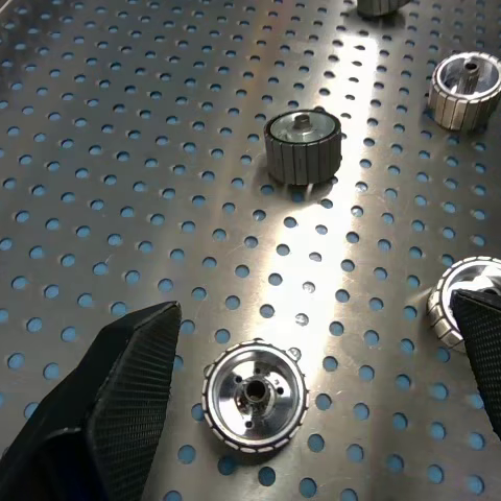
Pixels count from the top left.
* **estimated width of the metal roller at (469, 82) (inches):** 1.6
